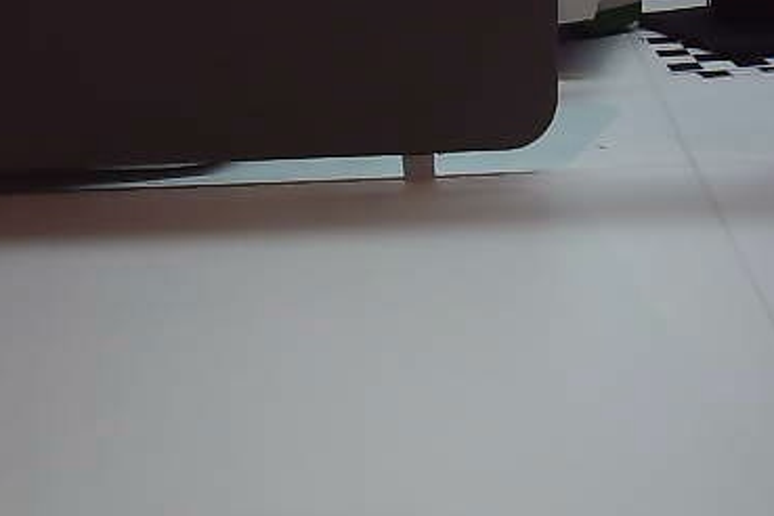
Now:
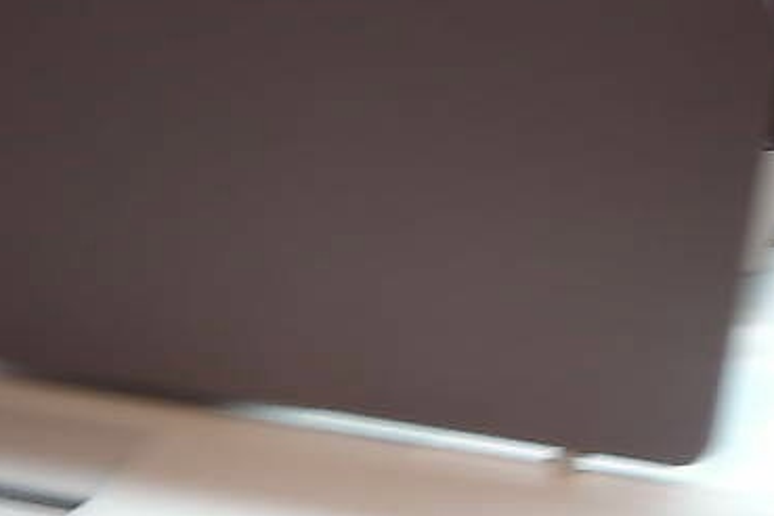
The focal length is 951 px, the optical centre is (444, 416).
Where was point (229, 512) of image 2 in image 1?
[73, 246]
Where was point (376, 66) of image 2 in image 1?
out of view
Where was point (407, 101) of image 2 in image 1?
out of view
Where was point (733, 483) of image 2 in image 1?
[576, 165]
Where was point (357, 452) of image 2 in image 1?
[203, 196]
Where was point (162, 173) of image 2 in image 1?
out of view
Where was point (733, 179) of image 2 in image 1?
out of view
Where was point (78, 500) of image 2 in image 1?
out of view
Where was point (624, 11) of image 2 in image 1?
out of view
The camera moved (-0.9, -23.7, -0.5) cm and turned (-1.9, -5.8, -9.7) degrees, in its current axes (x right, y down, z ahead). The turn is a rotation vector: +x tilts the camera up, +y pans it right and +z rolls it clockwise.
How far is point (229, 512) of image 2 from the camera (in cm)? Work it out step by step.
Same point in image 1: (73, 246)
Lens distortion: small
Without the rotation = (73, 246) rotated by (1.9, 5.8, 9.7) degrees = (213, 169)
Disparity in y = 169 - 512 = -343 px
Pixels from centre = 169 - 416 = -247 px
Depth = (focal length · move down - pixels from centre · move ahead) / disparity = (951 · (-23.7) - (-247) · (-0.5)) / (-343) = (-22538.7 - 123.5) / (-343) = -22662.2 / (-343) = 66.1 cm
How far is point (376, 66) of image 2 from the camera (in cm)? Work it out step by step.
Same point in image 1: out of view, so can't triangulate
Depth ≈ 55.3 cm
